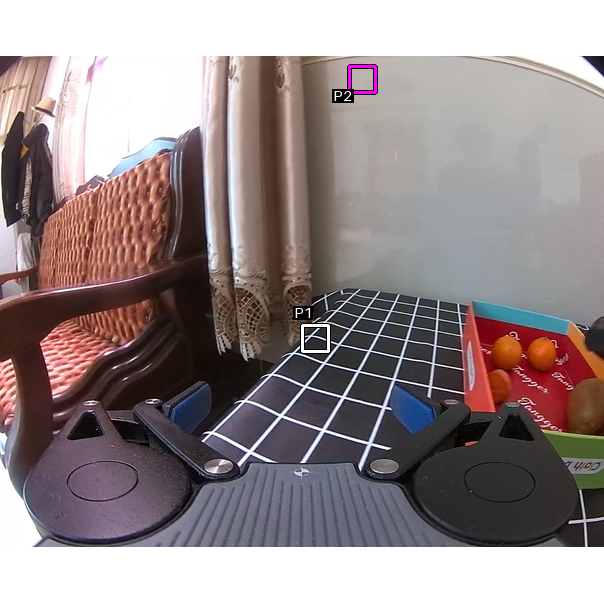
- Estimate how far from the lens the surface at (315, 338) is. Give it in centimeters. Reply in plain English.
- Roughly 35.8 cm.
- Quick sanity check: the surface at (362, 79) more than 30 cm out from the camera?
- Yes
